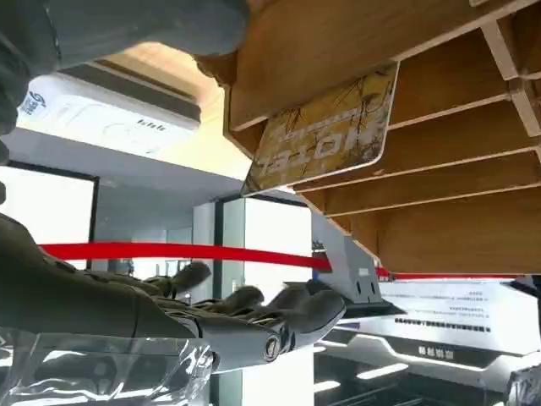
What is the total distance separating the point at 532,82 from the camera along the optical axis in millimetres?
126

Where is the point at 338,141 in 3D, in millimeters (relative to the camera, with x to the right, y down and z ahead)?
(21, -19, 115)

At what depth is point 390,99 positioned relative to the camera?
0.109 m

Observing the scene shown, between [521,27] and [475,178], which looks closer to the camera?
[521,27]

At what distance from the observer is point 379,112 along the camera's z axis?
109mm

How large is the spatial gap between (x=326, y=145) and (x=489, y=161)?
3.47 inches

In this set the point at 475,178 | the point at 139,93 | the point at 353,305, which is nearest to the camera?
the point at 475,178

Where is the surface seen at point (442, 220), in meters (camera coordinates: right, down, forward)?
(0.103, 0.010, 0.224)

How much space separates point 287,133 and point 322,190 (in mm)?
83

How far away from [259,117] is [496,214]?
14.5 centimetres

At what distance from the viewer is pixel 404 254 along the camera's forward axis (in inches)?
9.24

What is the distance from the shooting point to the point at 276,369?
3536 millimetres

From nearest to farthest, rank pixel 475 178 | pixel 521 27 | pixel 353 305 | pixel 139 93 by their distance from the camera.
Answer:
pixel 521 27 → pixel 475 178 → pixel 139 93 → pixel 353 305

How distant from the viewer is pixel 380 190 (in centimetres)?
19.4

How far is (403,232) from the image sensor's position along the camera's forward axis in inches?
9.39

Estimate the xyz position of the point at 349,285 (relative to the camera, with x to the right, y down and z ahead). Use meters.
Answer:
(0.312, 0.328, 1.465)

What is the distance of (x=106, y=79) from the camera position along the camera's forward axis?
25.3 cm

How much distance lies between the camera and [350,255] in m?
1.502

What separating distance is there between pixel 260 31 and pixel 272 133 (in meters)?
0.056

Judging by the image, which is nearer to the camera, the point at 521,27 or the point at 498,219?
the point at 521,27

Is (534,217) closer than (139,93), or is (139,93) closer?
(534,217)

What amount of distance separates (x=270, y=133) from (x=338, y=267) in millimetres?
1425

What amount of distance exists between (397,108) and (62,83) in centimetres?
21.4
